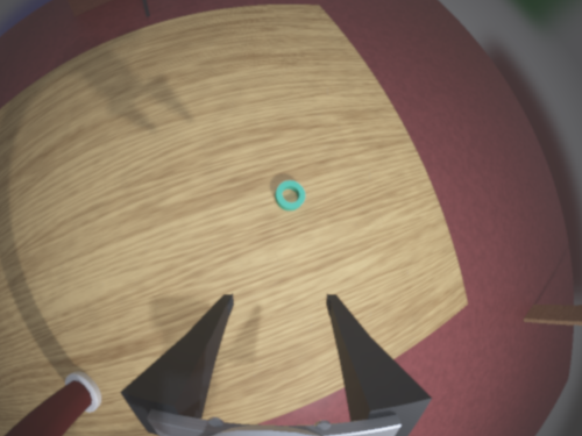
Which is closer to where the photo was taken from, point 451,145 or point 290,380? point 290,380
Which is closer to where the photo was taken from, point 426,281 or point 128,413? point 128,413
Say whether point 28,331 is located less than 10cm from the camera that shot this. no
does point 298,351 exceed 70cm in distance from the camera no
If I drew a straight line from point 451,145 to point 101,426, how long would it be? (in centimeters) 242.3cm
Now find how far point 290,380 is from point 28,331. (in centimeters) 61.0cm
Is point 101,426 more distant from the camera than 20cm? yes
